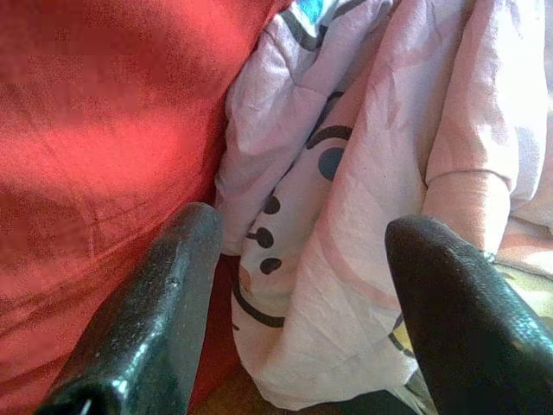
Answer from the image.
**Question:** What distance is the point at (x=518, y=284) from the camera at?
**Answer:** 263 mm

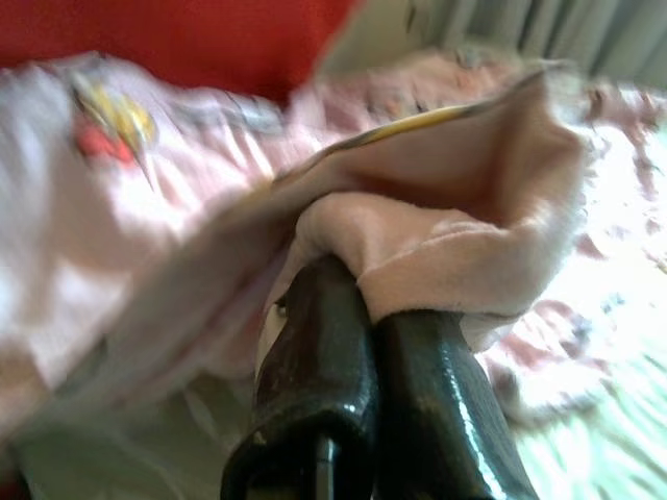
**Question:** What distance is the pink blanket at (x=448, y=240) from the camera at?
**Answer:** 65 mm

